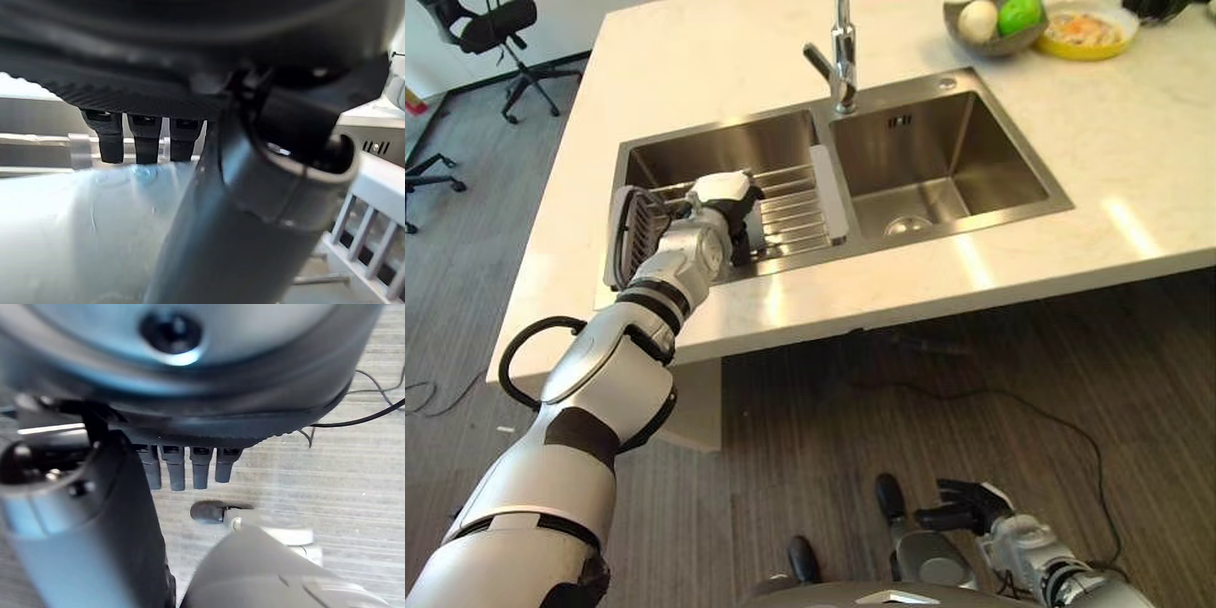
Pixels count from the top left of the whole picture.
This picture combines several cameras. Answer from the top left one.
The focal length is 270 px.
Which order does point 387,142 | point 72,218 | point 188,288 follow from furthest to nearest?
point 387,142 > point 72,218 > point 188,288

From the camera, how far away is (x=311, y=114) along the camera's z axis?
0.056m

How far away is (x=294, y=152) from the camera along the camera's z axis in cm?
6.2

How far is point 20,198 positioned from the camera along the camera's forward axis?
94 millimetres

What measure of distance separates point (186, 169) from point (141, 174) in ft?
0.062

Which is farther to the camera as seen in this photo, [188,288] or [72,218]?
[72,218]

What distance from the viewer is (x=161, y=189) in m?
0.105

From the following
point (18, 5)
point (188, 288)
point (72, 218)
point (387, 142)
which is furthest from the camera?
point (387, 142)

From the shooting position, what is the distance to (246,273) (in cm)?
6.1

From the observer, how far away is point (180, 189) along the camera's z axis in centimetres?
10.5

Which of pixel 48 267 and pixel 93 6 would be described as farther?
pixel 48 267

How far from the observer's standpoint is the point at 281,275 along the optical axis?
0.062 m

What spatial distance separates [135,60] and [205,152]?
0.089ft

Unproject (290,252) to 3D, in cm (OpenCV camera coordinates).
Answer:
(2.0, 2.2, 5.9)

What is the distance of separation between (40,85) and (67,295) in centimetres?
7.1

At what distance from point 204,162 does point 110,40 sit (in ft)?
0.108

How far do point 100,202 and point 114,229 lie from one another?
12 millimetres

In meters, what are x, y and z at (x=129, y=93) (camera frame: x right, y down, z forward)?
(-0.018, -0.014, 0.068)

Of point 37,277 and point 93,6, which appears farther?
point 37,277

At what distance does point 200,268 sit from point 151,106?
0.047 meters

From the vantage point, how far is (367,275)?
182 mm

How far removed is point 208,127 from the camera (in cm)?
8.9

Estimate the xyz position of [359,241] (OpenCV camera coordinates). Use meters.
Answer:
(0.114, 0.065, 0.196)
